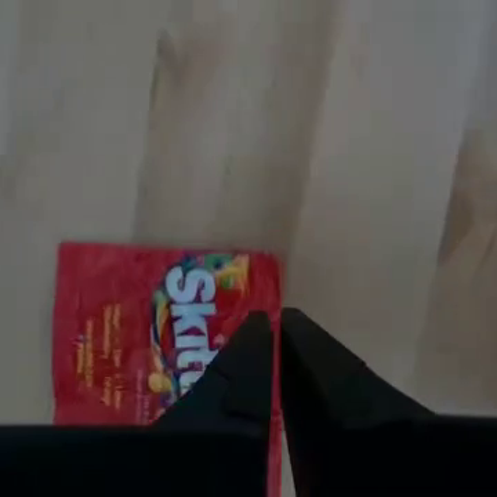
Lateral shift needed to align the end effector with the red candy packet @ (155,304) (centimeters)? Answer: Best guess: 3.0 cm left.
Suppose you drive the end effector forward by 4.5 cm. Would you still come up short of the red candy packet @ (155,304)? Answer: no
